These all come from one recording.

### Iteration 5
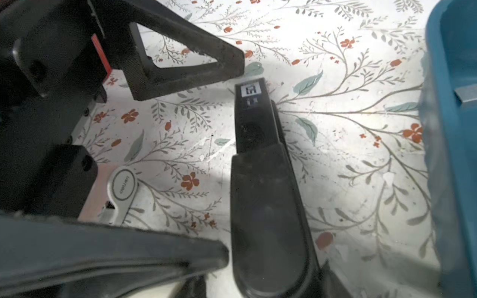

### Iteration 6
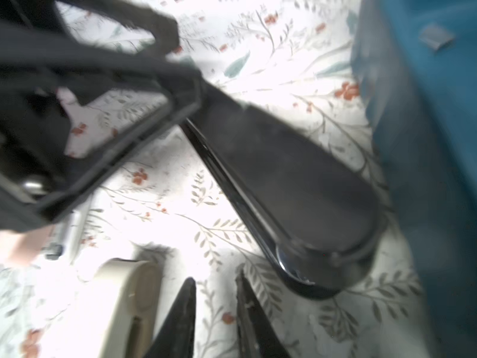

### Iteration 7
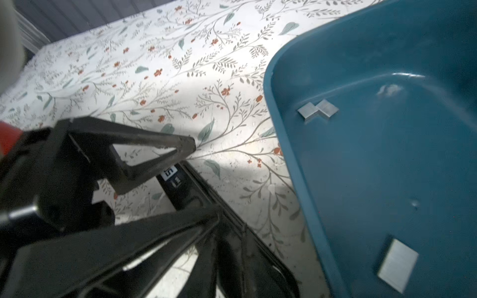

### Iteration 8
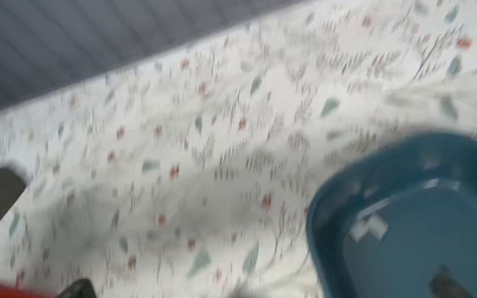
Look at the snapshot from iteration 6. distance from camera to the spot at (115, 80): 5.8 centimeters.
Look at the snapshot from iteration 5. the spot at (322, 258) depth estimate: 13.8 centimeters.
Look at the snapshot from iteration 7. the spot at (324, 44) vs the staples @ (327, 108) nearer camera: The spot at (324, 44).
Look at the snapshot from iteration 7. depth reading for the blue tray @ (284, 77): 14.4 centimeters.
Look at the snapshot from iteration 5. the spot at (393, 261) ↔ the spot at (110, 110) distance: 26.7 centimeters.
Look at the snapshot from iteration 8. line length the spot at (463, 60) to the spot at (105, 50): 61.6 centimeters.
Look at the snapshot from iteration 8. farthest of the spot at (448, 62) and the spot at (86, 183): The spot at (86, 183).
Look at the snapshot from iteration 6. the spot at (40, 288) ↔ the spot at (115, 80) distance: 16.7 centimeters.
